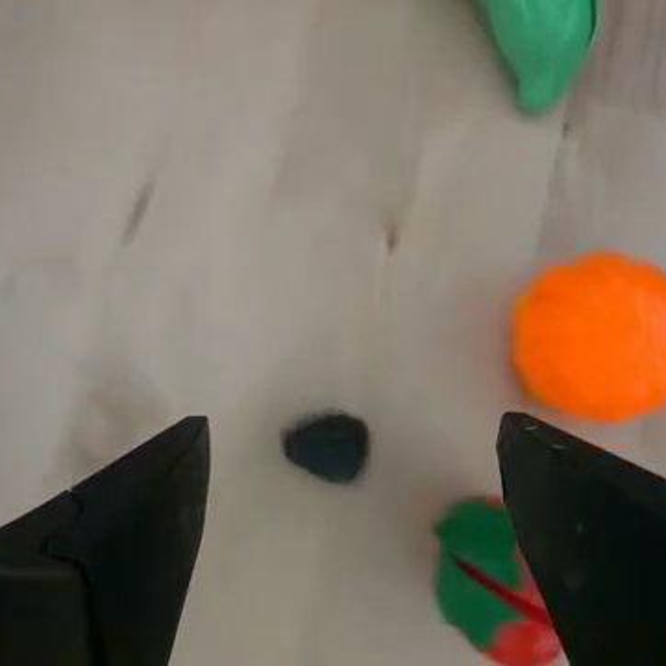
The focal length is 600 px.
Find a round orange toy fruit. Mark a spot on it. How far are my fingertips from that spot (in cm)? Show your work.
Where the fingertips would meet: pixel (340, 444), depth ≈ 11.0 cm
Round orange toy fruit: pixel (605, 352), depth ≈ 15.7 cm
Ahead = object depth - fingertip depth = 15.7 - 11.0 = 4.7 cm
Right of the fingertips ≈ 7.4 cm
Down from the fingertips ≈ -1.6 cm
Distance = √(ahead² + right² + down²) = √(4.7² + 7.4² + (-1.6)²) = 8.9 cm
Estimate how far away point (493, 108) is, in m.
0.195
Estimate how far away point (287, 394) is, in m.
0.178
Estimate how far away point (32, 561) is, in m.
0.059
